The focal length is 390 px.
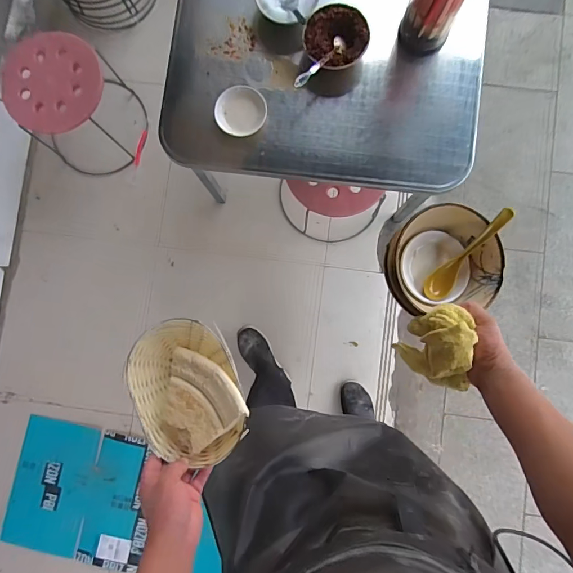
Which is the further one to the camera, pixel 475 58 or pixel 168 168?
pixel 168 168

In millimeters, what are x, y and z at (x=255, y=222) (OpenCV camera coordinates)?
(-111, -228, 1368)

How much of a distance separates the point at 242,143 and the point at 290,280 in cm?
62.1

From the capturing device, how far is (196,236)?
1.373 meters

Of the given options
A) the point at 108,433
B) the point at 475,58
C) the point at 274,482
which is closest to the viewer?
the point at 274,482

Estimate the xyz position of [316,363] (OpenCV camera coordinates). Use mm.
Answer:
(103, 264, 1326)

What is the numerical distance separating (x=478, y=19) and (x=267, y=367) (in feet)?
3.405

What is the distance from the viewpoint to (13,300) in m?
1.374

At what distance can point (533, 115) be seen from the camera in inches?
55.12

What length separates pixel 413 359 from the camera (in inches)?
24.21

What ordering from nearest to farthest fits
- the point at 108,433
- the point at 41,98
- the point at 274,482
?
the point at 274,482 < the point at 41,98 < the point at 108,433

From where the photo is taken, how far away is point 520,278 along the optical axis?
1.336m

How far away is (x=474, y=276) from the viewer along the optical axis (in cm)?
60.4

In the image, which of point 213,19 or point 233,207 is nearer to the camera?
point 213,19

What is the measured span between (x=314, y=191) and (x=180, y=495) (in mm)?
827

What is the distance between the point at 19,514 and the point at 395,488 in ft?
4.582

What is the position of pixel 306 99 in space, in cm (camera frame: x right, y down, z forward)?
(4.3, -40.2, 83.0)

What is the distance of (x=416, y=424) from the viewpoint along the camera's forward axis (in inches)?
51.99

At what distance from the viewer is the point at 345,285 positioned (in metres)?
1.328

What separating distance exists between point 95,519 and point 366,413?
98.4 centimetres

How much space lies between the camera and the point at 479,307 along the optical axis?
0.538 metres

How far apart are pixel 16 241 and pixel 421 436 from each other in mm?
1562
